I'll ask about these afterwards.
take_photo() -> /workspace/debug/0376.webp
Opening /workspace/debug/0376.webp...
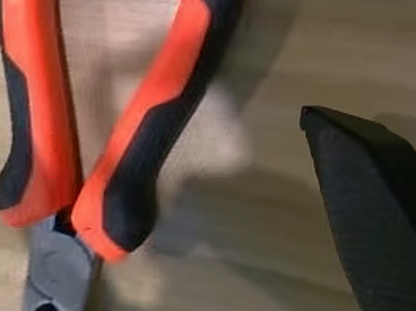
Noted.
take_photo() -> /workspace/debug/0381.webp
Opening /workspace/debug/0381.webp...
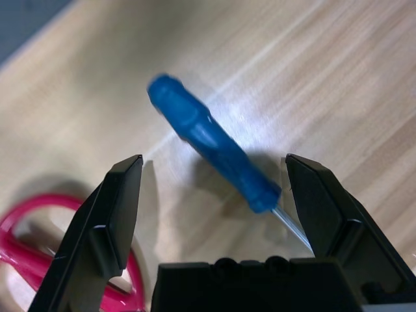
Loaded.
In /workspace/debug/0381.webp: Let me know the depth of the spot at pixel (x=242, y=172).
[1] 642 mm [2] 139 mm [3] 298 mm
2
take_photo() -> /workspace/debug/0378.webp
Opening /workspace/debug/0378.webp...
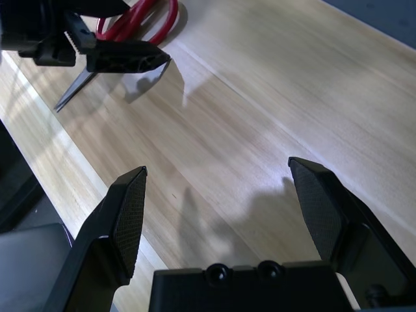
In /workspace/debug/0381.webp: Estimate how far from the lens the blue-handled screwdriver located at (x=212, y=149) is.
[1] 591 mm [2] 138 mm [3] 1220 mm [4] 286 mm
2
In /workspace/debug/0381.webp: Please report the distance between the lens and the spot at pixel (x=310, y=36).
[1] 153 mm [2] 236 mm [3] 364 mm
1
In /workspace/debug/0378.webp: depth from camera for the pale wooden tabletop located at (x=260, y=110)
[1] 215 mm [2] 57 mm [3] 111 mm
1
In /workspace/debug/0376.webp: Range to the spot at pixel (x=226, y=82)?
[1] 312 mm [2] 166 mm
2
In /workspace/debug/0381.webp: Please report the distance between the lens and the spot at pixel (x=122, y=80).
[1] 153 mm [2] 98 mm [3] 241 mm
1
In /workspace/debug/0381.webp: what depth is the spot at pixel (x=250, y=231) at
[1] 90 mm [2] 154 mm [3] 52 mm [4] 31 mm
2
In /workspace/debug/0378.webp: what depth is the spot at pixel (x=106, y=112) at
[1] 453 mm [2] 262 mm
2
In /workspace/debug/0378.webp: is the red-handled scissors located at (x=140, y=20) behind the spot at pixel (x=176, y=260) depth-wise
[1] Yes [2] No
1
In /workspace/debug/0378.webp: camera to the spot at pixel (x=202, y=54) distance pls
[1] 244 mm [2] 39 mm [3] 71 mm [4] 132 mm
1
